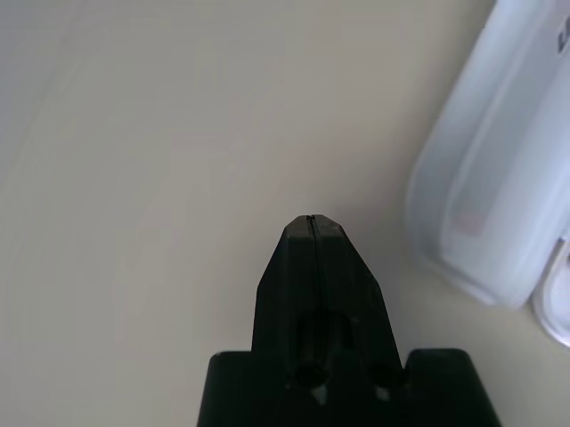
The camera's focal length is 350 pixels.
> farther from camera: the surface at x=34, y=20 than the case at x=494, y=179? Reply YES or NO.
YES
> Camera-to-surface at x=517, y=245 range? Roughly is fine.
13 centimeters
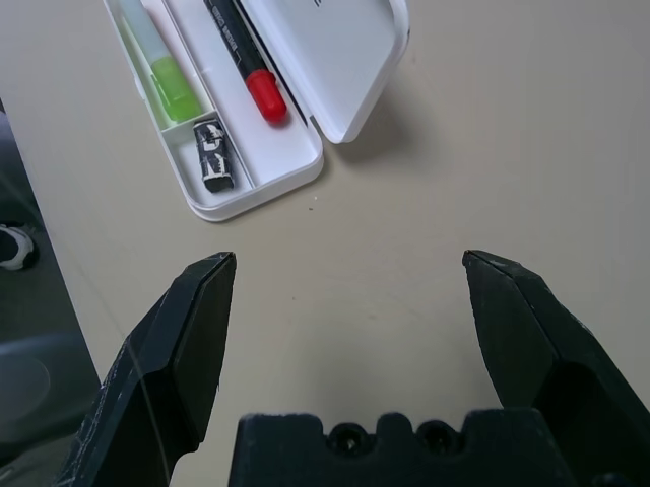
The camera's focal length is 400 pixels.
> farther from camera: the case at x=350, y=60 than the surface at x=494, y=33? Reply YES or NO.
NO
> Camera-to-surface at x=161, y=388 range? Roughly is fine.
8 centimeters
